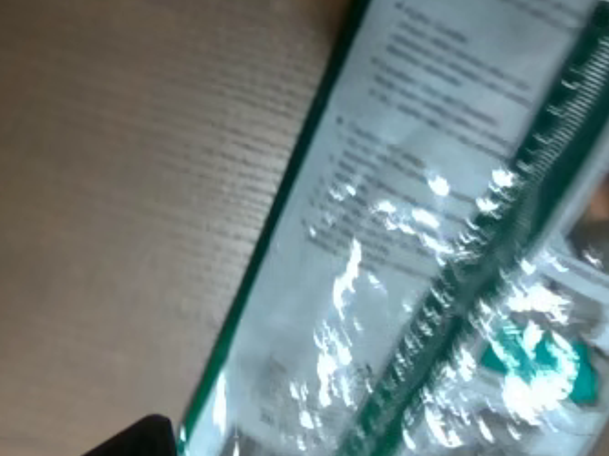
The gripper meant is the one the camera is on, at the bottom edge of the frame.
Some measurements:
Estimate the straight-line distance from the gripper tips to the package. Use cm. 11.2 cm
